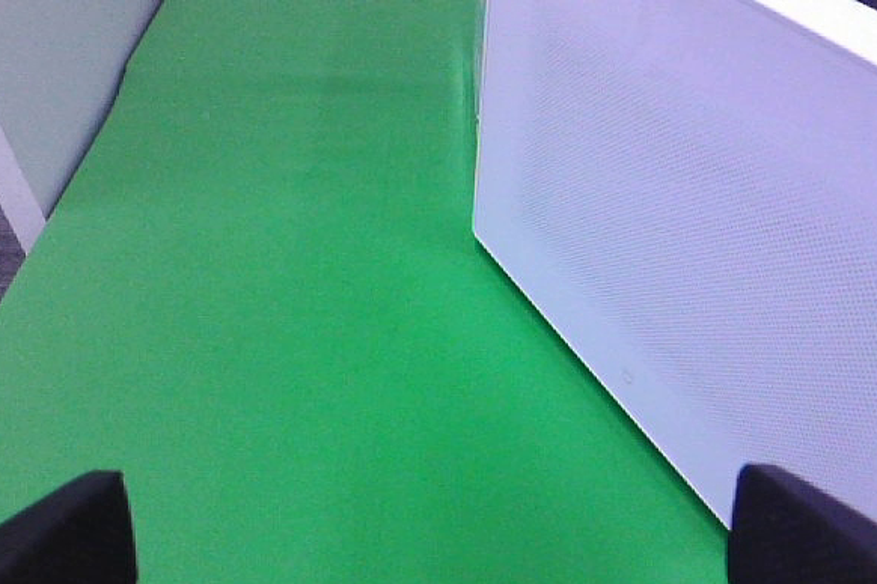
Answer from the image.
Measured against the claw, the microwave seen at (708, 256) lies right.
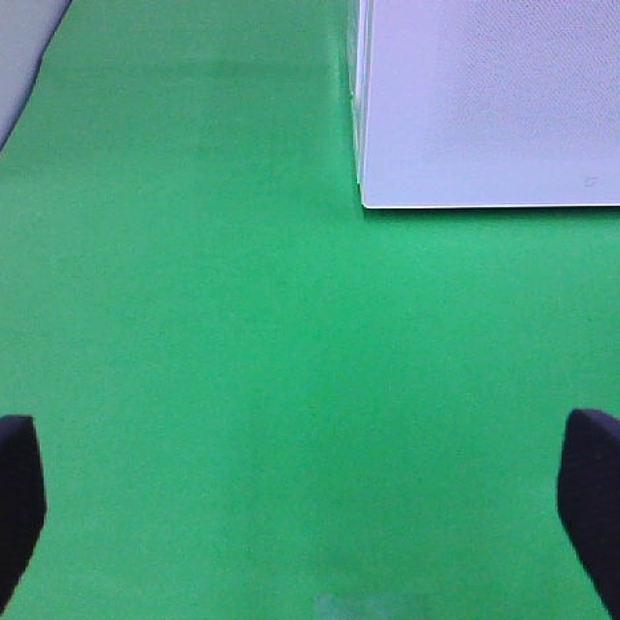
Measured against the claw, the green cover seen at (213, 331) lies left.
